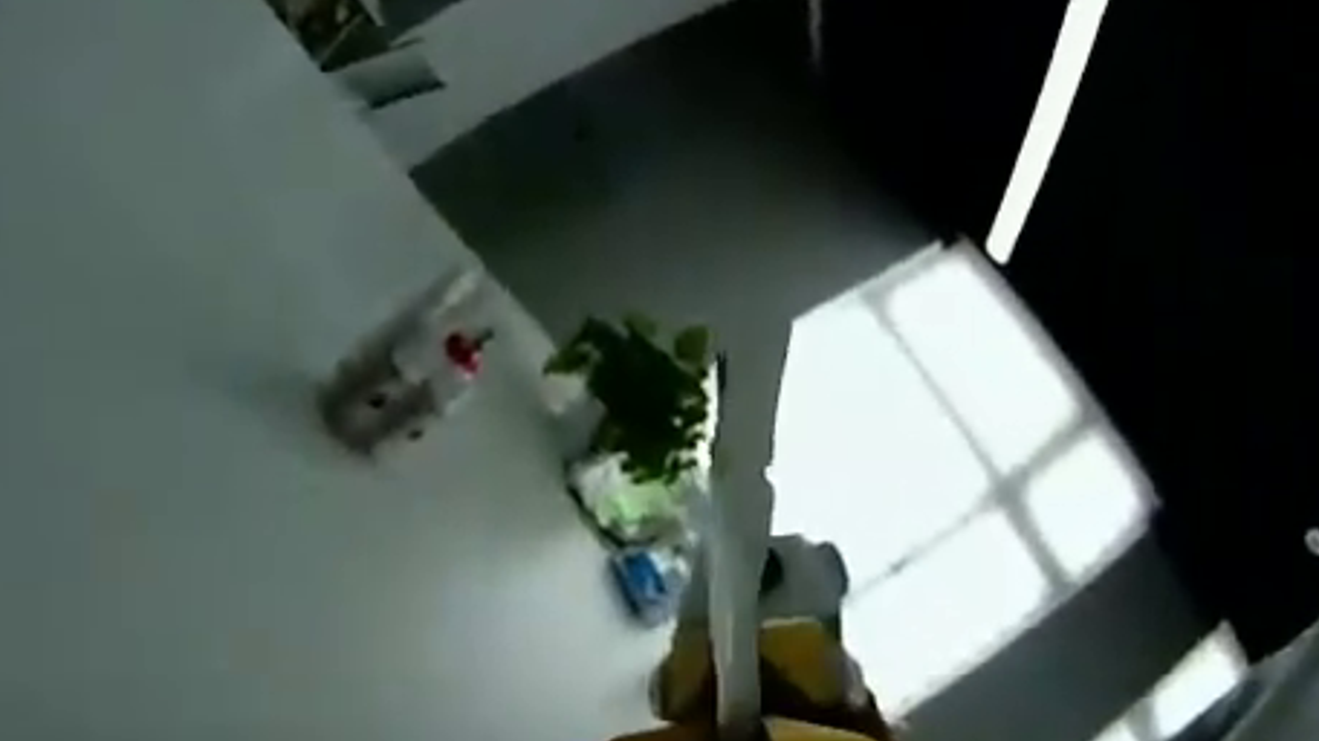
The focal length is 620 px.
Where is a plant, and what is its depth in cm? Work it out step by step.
Position in the image: (643, 377)
Opposite edges: (629, 316), (629, 476)
Span in the image = 476 - 316 = 160 px
Real span ~ 34.3 cm
Depth = focal length * real span / span in the image = 620 * 34.3 / 160 = 132.9 cm
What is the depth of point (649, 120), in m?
3.229
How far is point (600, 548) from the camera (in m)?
1.080
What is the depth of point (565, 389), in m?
1.570
